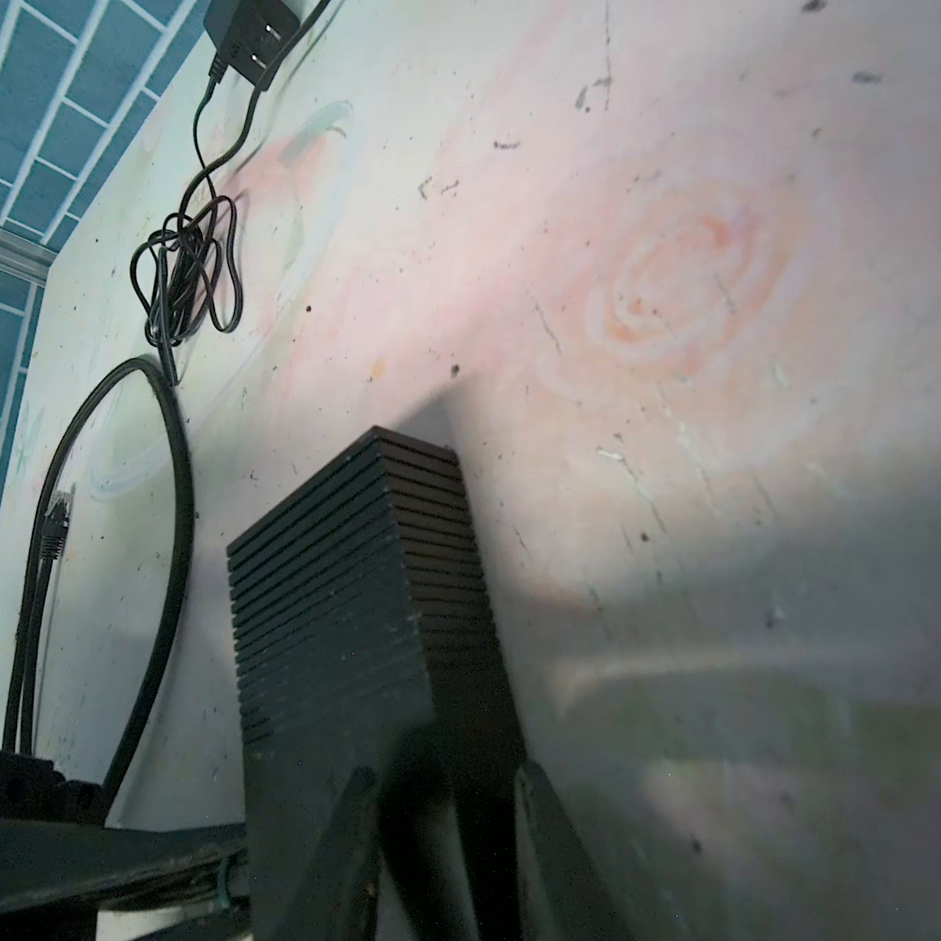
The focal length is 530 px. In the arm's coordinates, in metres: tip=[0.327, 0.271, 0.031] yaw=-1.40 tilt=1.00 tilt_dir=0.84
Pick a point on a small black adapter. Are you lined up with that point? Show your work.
Small black adapter: at (250, 44)
Where the gripper would land if lowered vertically: (433, 795)
Error right in the picture ≈ -0.122 m
Error up in the picture ≈ 0.278 m
Picture right, in the arm's axes = (cos(yaw), sin(yaw)) = (cos(-1.40), sin(-1.40)) = (0.170, -0.985)
Picture up, in the arm's axes = (-sin(yaw), cos(yaw)) = (0.985, 0.170)
Move = error right · picture right + error up · picture up = -0.122 · (0.170, -0.985) + 0.278 · (0.985, 0.170) = (0.253, 0.167) m
Target = tip + move = (0.327, 0.271) + (0.253, 0.167) = (0.580, 0.438) m
Distance to move = √(0.253² + 0.167²) = 0.303 m
Lined up (within 0.02 m)? 0.303 ≥ 0.02, so no
